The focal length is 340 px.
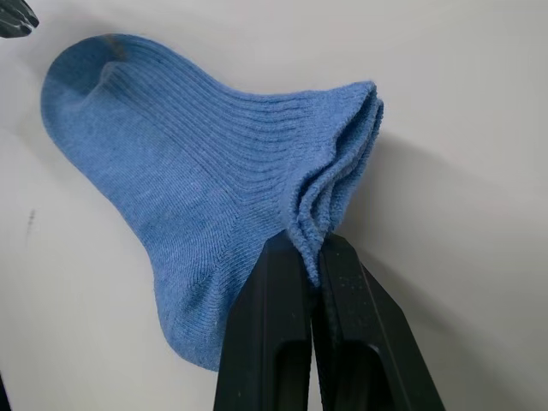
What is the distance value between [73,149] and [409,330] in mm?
175

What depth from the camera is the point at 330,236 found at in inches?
3.22

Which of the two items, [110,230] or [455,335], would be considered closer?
[455,335]

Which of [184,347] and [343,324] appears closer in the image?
[343,324]

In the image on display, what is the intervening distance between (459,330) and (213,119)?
0.376ft

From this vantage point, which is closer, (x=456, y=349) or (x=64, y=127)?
(x=456, y=349)

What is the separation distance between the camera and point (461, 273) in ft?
0.33

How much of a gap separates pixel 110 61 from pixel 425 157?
163 mm

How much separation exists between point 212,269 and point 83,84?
0.14m

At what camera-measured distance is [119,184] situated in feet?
0.49

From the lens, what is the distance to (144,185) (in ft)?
0.46

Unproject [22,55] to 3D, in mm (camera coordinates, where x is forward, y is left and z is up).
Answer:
(260, 197, 118)

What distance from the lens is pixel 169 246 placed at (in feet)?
0.40

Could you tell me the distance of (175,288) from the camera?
0.11m

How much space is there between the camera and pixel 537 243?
97 millimetres

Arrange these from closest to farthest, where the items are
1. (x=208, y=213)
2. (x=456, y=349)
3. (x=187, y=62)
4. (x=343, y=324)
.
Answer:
(x=343, y=324) → (x=456, y=349) → (x=208, y=213) → (x=187, y=62)

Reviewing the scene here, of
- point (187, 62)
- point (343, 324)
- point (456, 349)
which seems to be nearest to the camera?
point (343, 324)

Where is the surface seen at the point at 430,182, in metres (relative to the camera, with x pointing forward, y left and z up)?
(0.110, -0.052, 0.007)

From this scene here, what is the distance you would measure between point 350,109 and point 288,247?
4.2cm

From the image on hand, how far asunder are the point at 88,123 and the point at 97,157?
0.02m

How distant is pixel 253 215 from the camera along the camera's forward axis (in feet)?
0.37

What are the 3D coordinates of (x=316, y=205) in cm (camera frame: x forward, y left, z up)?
(8.3, -1.1, 0.0)

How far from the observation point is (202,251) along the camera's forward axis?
0.11 m
